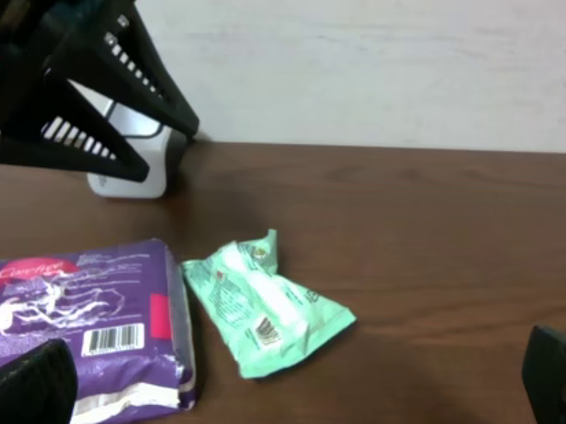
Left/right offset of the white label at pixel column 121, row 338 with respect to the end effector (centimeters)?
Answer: left: 9.3cm
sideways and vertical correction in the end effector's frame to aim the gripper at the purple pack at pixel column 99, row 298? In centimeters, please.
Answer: left: 11.5cm, down: 8.7cm
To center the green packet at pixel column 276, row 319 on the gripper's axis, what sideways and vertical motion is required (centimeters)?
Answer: left: 1.0cm, down: 11.0cm
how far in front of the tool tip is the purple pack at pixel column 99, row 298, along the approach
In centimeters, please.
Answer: 14.9cm
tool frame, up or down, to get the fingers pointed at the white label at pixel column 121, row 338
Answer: down
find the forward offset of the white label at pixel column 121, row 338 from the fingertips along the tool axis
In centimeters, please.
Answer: 12.1cm
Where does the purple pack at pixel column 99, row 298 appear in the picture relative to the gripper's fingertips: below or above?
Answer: above
